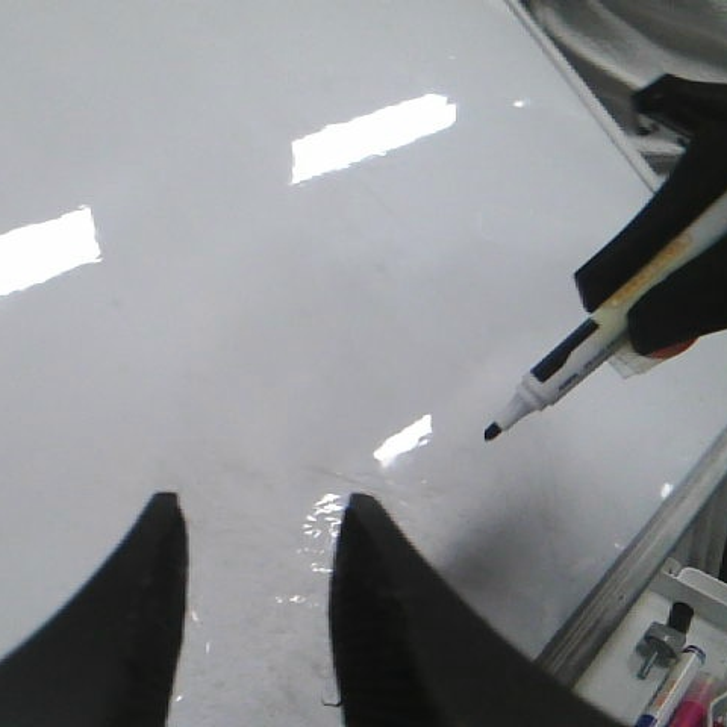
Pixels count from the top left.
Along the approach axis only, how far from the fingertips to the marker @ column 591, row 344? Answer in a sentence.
The forward distance from the fingertips along the approach axis to the marker @ column 591, row 344 is 15.7 centimetres.
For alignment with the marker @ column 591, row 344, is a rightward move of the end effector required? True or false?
true
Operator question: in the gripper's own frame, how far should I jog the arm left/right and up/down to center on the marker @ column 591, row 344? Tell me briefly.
It's 12.2 centimetres right and 2.8 centimetres down.
